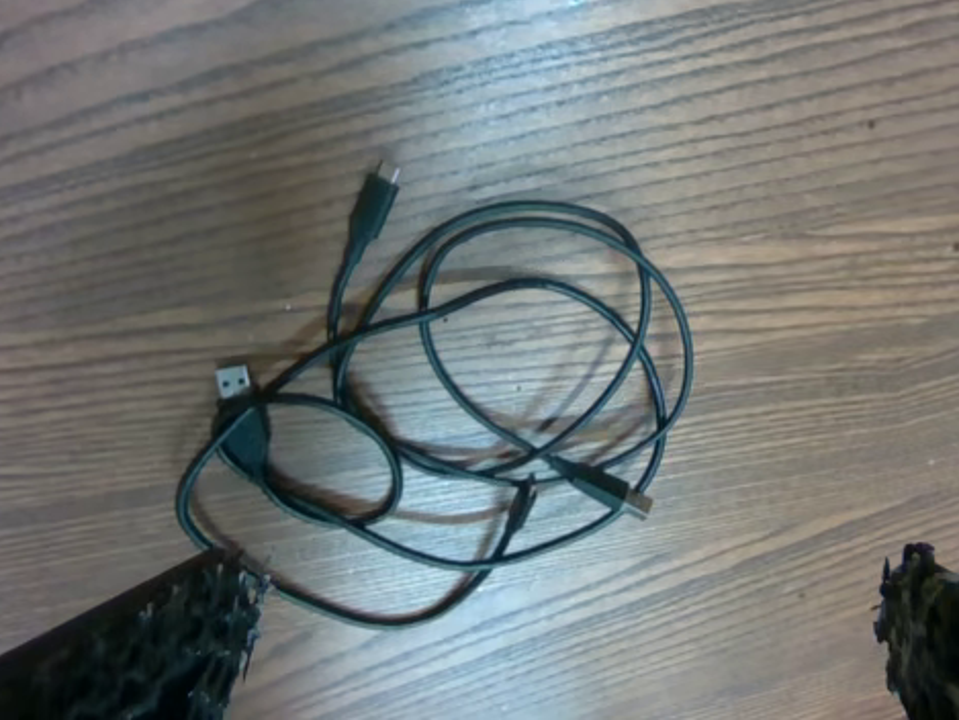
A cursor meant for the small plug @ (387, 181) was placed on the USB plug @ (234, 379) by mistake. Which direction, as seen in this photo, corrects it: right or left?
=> right
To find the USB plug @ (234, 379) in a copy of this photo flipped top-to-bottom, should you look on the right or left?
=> left
